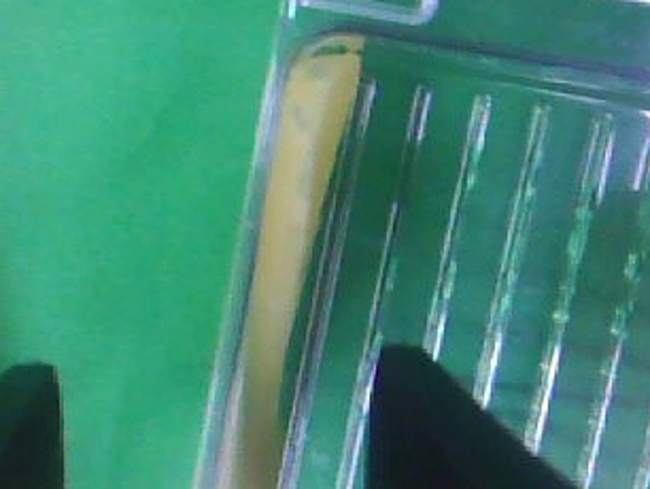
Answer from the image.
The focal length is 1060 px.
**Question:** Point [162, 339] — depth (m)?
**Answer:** Its depth is about 0.209 meters.

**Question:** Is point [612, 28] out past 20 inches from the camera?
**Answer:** no

